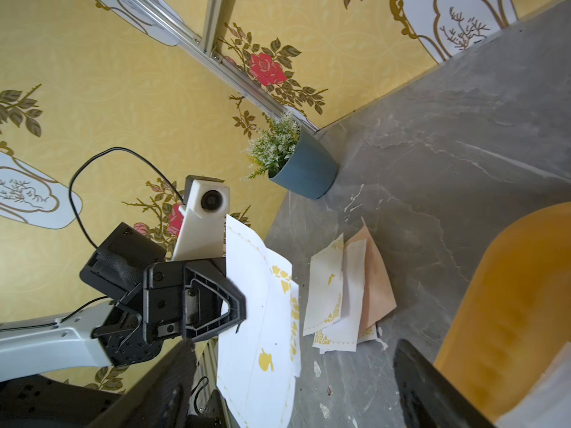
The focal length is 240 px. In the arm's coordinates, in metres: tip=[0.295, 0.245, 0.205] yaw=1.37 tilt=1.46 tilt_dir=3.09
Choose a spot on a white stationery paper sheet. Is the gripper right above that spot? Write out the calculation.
White stationery paper sheet: at (324, 304)
Going straight down, the gripper lands: below the image
Gap right in the image ≈ -0.152 m
Gap up in the image ≈ 0.181 m
Image right, in the arm's axes = (cos(yaw), sin(yaw)) = (cos(1.37), sin(1.37)) = (0.199, 0.980)
Image up, in the arm's axes = (-sin(yaw), cos(yaw)) = (-0.980, 0.199)
Move = gap right × image right + gap up × image up = -0.152 × (0.199, 0.980) + 0.181 × (-0.980, 0.199) = (-0.208, -0.113) m
Target = tip + move = (0.295, 0.245) + (-0.208, -0.113) = (0.087, 0.132) m
Distance to move = √((-0.208)² + (-0.113)²) = 0.237 m
Lined up (within 0.02 m)? 0.237 ≥ 0.02, so no
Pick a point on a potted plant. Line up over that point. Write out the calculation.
Potted plant: at (286, 153)
Going straight down, the gripper lands: below the image
Gap right in the image ≈ -0.092 m
Gap up in the image ≈ 0.432 m
Image right, in the arm's axes = (cos(yaw), sin(yaw)) = (cos(1.37), sin(1.37)) = (0.199, 0.980)
Image up, in the arm's axes = (-sin(yaw), cos(yaw)) = (-0.980, 0.199)
Move = gap right × image right + gap up × image up = -0.092 × (0.199, 0.980) + 0.432 × (-0.980, 0.199) = (-0.442, -0.004) m
Target = tip + move = (0.295, 0.245) + (-0.442, -0.004) = (-0.147, 0.241) m
Distance to move = √((-0.442)² + (-0.004)²) = 0.442 m
Lined up before the move (within 0.02 m)? 0.442 ≥ 0.02, so no
